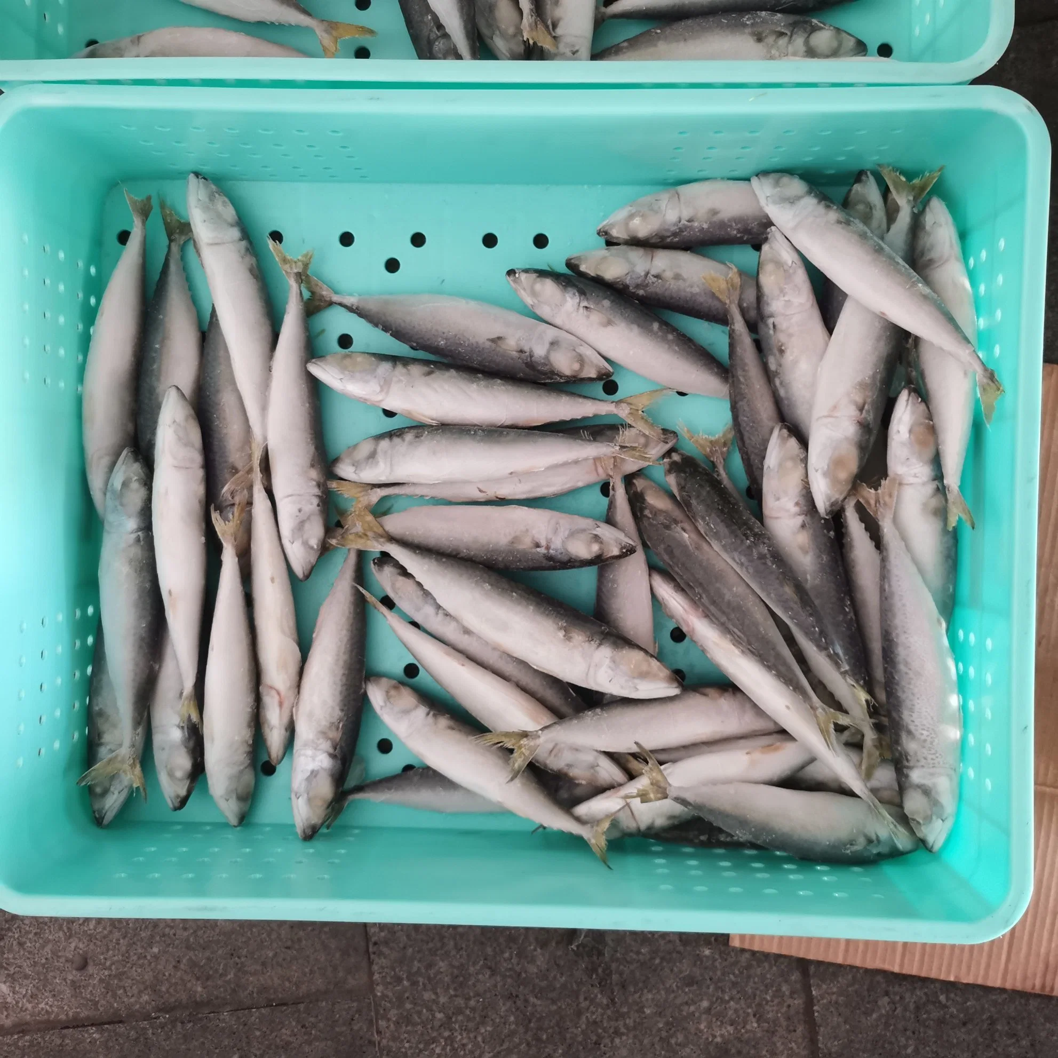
[request] Grasp planning: width of the whole frozen fish @ (920, 684) (centimeters)?
[reply] 4.4 cm
[request] Ignoring perspective, which is bigger, the whole frozen fish @ (920, 684) or the fish tail fin @ (117, 768)?
[reply] the whole frozen fish
